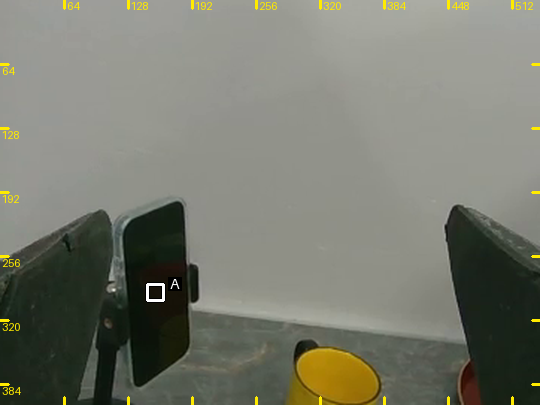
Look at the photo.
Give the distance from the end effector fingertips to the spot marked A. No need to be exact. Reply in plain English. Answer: That's about 351 millimeters.
